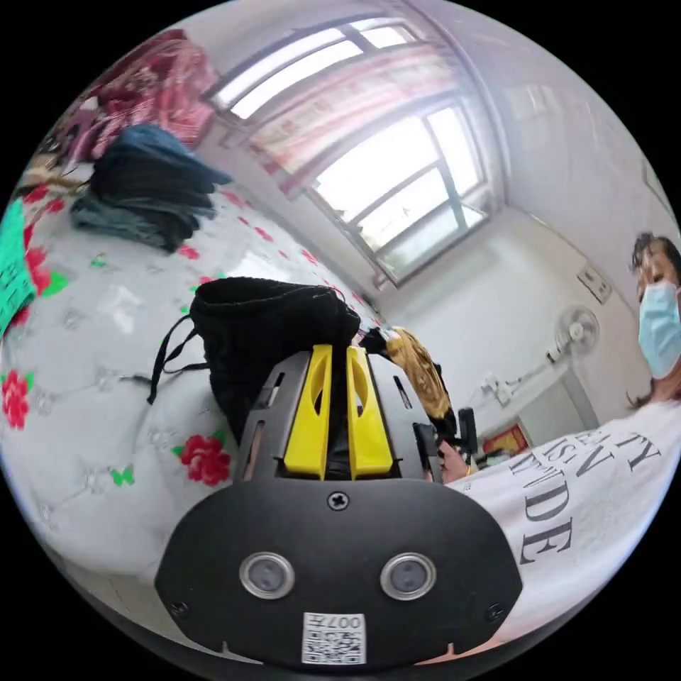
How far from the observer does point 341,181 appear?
1.76 m

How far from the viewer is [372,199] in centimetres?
199.6

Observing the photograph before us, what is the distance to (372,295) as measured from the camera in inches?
106.39

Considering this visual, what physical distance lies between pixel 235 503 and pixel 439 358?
7.680 feet

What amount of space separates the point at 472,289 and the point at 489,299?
0.25 meters

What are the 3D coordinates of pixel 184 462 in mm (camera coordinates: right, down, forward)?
(-230, 171, 206)

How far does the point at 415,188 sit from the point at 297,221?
5.152ft

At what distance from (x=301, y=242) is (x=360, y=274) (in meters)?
0.89

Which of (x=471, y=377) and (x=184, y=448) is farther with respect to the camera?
(x=471, y=377)

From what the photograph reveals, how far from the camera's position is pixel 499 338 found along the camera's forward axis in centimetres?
172.2

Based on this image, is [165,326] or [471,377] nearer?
[165,326]

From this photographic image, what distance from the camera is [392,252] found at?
8.205 ft

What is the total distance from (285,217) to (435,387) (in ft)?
6.15

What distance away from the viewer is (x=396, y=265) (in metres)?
2.53

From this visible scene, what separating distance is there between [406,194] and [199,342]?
271.2 cm

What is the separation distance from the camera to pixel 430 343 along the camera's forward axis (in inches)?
86.63

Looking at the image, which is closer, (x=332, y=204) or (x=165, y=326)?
(x=165, y=326)

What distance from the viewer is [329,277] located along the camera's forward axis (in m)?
1.78

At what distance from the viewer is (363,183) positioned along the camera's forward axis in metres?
1.82

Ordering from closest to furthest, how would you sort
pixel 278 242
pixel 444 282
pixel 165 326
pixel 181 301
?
1. pixel 165 326
2. pixel 181 301
3. pixel 278 242
4. pixel 444 282

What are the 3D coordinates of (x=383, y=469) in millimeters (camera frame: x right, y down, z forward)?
(14, 44, 61)

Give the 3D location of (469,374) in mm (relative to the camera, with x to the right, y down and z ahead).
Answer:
(1352, 313, 1838)

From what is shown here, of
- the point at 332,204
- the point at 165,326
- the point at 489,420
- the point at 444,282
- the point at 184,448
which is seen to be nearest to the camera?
the point at 184,448
